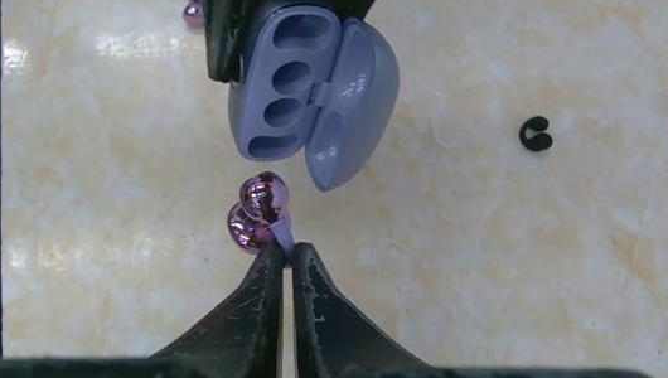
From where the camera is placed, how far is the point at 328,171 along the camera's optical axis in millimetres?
184

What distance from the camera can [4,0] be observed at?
1.225 feet

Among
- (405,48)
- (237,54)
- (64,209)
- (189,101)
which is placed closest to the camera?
(237,54)

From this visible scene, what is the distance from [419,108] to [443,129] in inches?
0.93

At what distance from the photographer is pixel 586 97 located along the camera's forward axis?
0.439 m

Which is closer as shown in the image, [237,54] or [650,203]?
[237,54]

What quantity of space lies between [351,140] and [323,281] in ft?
0.225

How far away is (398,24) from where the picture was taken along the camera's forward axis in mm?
422

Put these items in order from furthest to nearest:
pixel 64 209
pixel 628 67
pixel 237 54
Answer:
1. pixel 628 67
2. pixel 64 209
3. pixel 237 54

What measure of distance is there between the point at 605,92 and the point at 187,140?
0.329m

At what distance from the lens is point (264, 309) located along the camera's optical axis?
0.096 m

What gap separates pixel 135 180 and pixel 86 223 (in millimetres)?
43

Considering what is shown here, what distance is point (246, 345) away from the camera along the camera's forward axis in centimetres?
8.0

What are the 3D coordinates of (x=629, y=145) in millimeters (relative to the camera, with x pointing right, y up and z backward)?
(232, 34, -439)

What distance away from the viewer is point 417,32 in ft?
1.389

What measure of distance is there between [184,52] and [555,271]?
1.037ft

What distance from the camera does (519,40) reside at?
17.22 inches

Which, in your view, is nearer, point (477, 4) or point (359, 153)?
point (359, 153)

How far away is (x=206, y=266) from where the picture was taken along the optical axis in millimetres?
369

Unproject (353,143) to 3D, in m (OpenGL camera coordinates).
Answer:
(0.006, 0.015, -0.173)

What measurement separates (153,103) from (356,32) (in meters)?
0.256

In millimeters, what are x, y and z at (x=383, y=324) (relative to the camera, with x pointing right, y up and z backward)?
(34, -94, -383)

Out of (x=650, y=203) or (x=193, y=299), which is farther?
(x=650, y=203)
